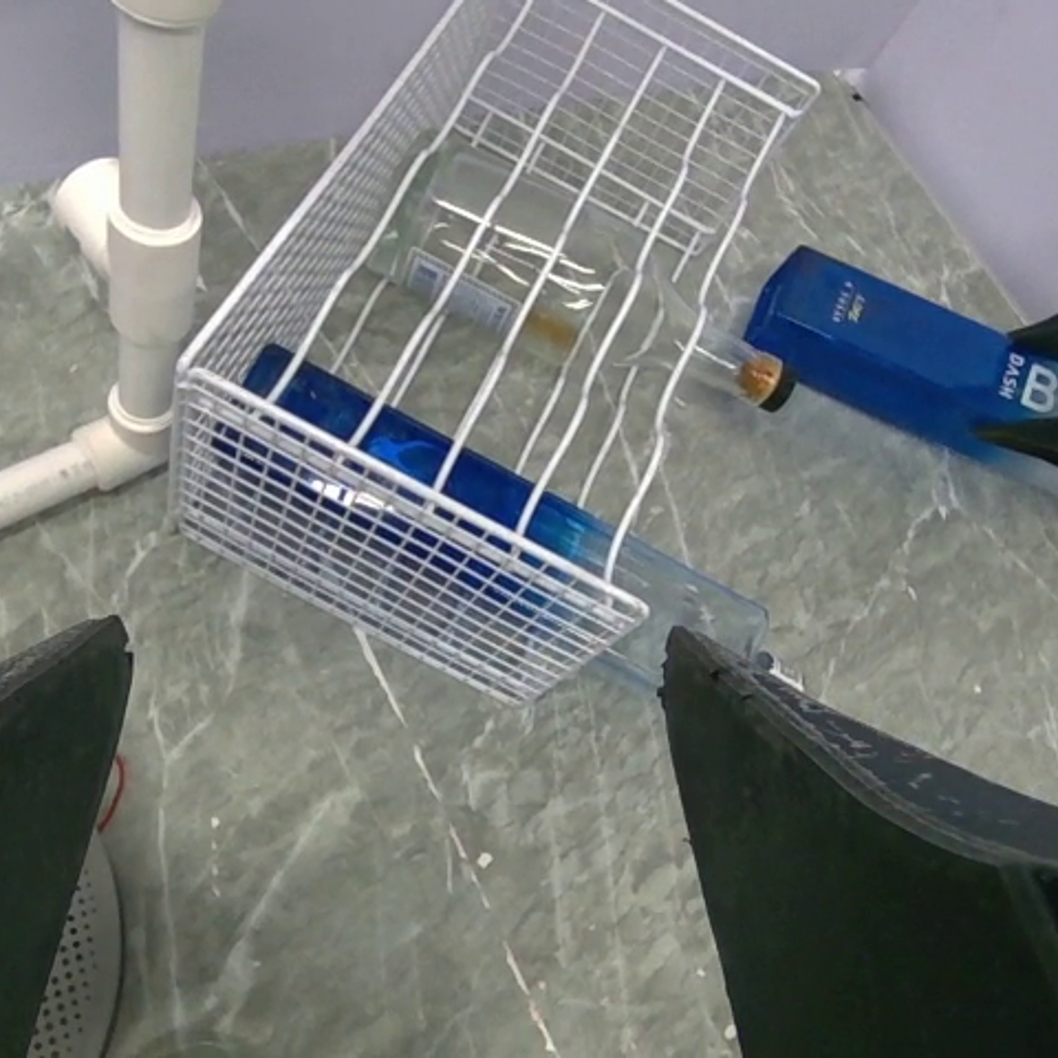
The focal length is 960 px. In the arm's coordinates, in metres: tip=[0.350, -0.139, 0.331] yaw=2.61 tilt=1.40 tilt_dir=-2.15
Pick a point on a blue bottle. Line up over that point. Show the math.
Blue bottle: pixel (691, 600)
Where the gripper would land: (234, 910)
Offset right in the image ≈ 0.199 m
Offset up in the image ≈ 0.141 m
Image right, in the arm's axes = (cos(yaw), sin(yaw)) = (cos(2.61), sin(2.61)) = (-0.862, 0.507)
Image up, in the arm's axes = (-sin(yaw), cos(yaw)) = (-0.507, -0.862)
Move = offset right × image right + offset up × image up = 0.199 × (-0.862, 0.507) + 0.141 × (-0.507, -0.862) = (-0.243, -0.021) m
New position = tip + move = (0.350, -0.139) + (-0.243, -0.021) = (0.107, -0.160) m
Length of the move = √((-0.243)² + (-0.021)²) = 0.244 m
Lined up before moving (within 0.02 m)? 0.244 ≥ 0.02, so no
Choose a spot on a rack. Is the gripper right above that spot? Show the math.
Rack: pixel (397, 545)
Where the gripper would land: (234, 910)
Offset right in the image ≈ 0.045 m
Offset up in the image ≈ 0.132 m
Image right, in the arm's axes = (cos(yaw), sin(yaw)) = (cos(2.61), sin(2.61)) = (-0.862, 0.507)
Image up, in the arm's axes = (-sin(yaw), cos(yaw)) = (-0.507, -0.862)
Move = offset right × image right + offset up × image up = 0.045 × (-0.862, 0.507) + 0.132 × (-0.507, -0.862) = (-0.106, -0.091) m
New position = tip + move = (0.350, -0.139) + (-0.106, -0.091) = (0.244, -0.230) m
Length of the move = √((-0.106)² + (-0.091)²) = 0.140 m
Lined up (within 0.02 m)? 0.140 ≥ 0.02, so no
